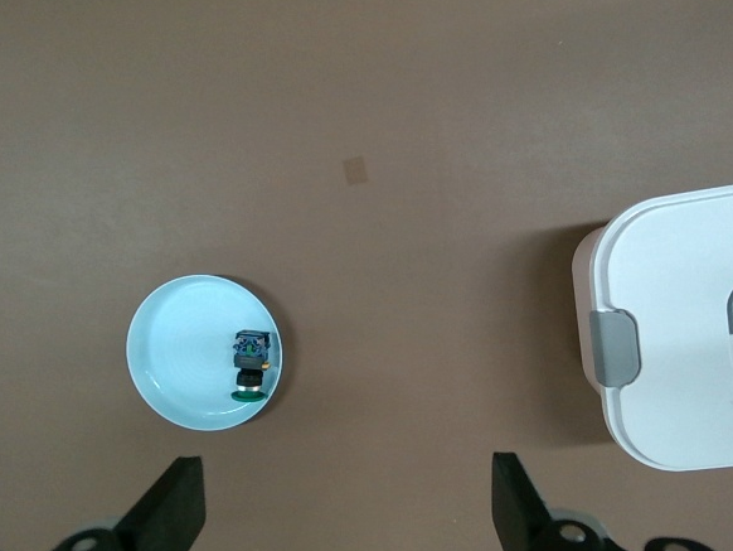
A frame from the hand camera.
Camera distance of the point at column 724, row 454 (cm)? 39
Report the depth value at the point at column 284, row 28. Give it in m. 0.55
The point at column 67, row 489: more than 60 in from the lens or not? no
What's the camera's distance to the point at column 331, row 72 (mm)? 551
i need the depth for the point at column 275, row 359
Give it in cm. 58
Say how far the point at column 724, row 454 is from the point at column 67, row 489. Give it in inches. 29
